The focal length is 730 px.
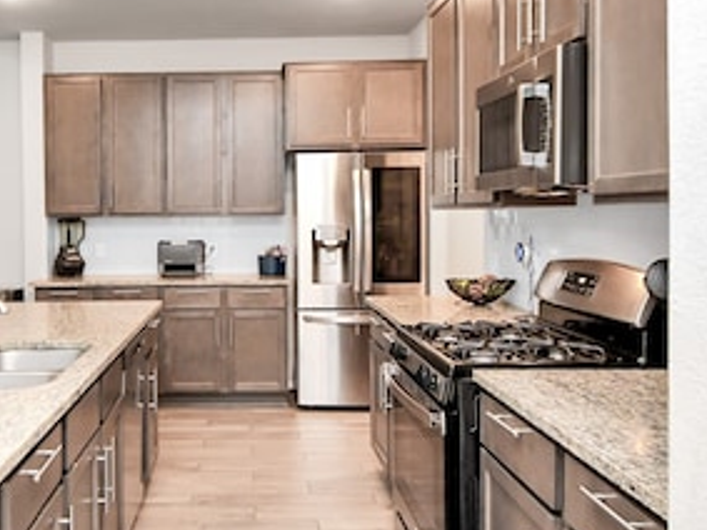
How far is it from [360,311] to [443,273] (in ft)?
2.05

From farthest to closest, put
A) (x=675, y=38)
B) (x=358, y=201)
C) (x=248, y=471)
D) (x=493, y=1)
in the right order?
(x=358, y=201), (x=248, y=471), (x=493, y=1), (x=675, y=38)

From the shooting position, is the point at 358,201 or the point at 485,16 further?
the point at 358,201

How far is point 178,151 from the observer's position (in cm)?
516

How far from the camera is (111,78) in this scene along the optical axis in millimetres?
5030

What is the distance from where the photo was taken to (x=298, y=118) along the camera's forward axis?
201 inches

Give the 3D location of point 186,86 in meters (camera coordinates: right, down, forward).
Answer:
(-1.23, -1.31, 5.12)

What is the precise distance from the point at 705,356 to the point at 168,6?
4.20m

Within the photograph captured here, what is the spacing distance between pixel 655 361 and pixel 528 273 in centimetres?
137

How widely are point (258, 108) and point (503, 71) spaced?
2955mm

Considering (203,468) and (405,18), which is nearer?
(203,468)

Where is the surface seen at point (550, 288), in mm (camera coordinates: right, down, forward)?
(722, 79, 2933)

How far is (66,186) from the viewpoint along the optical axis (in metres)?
5.05

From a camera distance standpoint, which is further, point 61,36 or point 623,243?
point 61,36

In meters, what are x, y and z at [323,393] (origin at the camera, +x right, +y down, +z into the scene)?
(-0.24, 0.86, 5.07)

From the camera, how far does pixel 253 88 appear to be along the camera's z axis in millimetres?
5201

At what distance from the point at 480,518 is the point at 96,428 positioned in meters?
1.16

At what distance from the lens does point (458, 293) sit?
3.63m

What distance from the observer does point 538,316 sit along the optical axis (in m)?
3.07

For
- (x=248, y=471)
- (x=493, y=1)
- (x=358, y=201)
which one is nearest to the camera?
(x=493, y=1)

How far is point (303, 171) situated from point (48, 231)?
197cm

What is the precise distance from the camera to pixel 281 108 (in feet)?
17.2

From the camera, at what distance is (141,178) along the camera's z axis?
5122 millimetres
